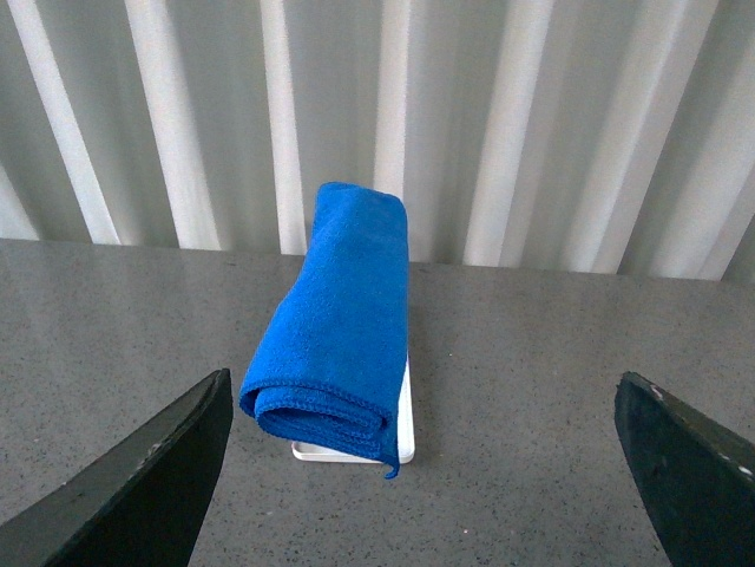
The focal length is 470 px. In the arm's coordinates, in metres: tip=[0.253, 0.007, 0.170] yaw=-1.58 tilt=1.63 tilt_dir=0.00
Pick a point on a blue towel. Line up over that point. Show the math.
Blue towel: pixel (323, 378)
Where the gripper would land: below the picture
Offset right in the picture ≈ -0.038 m
Offset up in the picture ≈ 0.154 m
Picture right, in the arm's axes = (cos(yaw), sin(yaw)) = (cos(-1.58), sin(-1.58)) = (-0.009, -1.000)
Picture up, in the arm's axes = (-sin(yaw), cos(yaw)) = (1.000, -0.009)
Move = offset right · picture right + offset up · picture up = -0.038 · (-0.009, -1.000) + 0.154 · (1.000, -0.009) = (0.154, 0.037) m
New position = tip + move = (0.253, 0.007) + (0.154, 0.037) = (0.407, 0.044) m
Length of the move = √(0.154² + 0.037²) = 0.158 m
Already lined up (within 0.02 m)? 0.158 ≥ 0.02, so no
